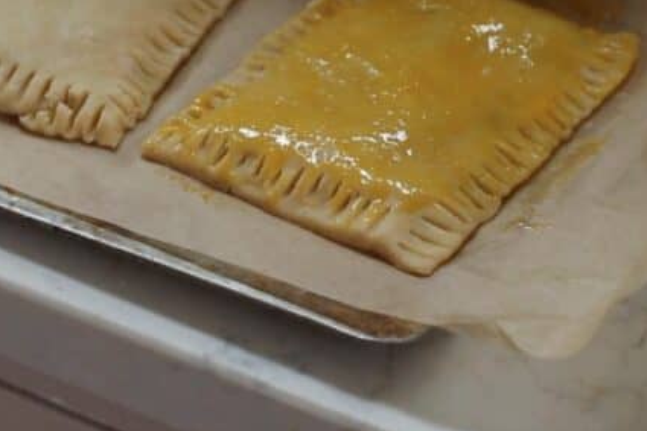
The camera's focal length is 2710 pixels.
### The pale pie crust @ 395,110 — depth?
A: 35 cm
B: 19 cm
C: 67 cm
C: 67 cm

